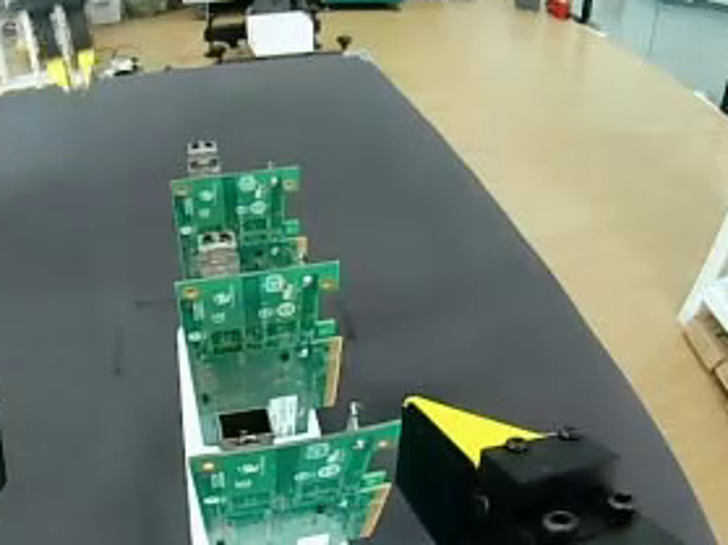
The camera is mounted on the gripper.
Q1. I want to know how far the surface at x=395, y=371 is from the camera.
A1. Approximately 365mm.

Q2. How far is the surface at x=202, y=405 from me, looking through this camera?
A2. Maybe 257mm.

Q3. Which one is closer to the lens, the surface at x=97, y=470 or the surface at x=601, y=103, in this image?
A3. The surface at x=97, y=470, it seems.

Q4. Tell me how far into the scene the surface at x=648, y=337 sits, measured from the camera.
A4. 1436mm from the camera.

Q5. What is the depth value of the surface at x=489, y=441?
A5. Estimated at 93mm.

